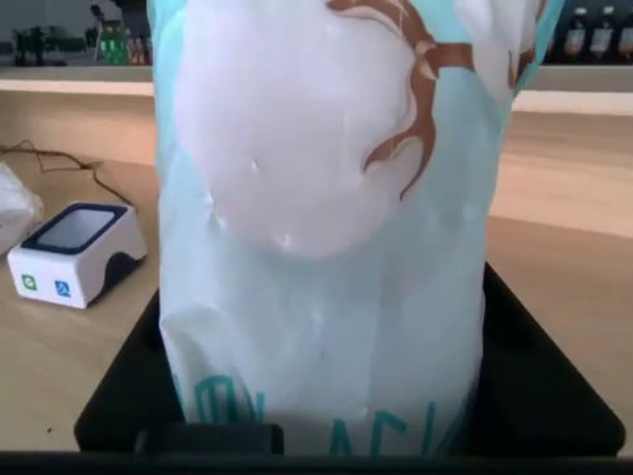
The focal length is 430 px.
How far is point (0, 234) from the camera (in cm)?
55.3
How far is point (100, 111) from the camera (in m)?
0.797
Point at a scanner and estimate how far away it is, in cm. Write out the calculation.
Location: (77, 253)
Edge pixels: (24, 298), (135, 212)
Apparent span = √((135 − 24)² + (298 − 212)²) = 140 px
Physical span ≈ 14.0 cm
Depth = focal length × physical span ÷ apparent span = 430 × 14.0 ÷ 140 = 43.0 cm
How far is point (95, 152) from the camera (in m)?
0.873
